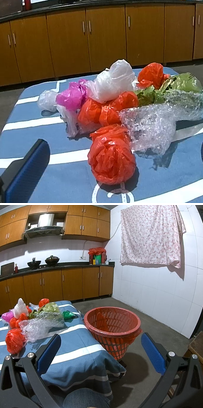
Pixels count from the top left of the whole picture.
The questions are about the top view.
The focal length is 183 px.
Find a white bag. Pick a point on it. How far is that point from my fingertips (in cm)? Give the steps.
Where the fingertips would meet: pixel (126, 139), depth ≈ 13.1 cm
White bag: pixel (111, 82), depth ≈ 25.8 cm
Forward = object depth - fingertip depth = 25.8 - 13.1 = 12.7 cm
Right of the fingertips ≈ -2.1 cm
Down from the fingertips ≈ -4.7 cm
Total distance = √(forward² + right² + down²) = √(12.7² + (-2.1)² + (-4.7)²) = 13.7 cm
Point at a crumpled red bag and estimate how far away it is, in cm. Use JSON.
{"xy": [113, 158], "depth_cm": 20.5}
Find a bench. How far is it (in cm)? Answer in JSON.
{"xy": [56, 193], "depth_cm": 23.6}
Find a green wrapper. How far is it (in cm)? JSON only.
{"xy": [175, 83], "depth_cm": 26.7}
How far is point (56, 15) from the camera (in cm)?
151.1
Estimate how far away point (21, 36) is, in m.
1.510
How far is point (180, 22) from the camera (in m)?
1.801
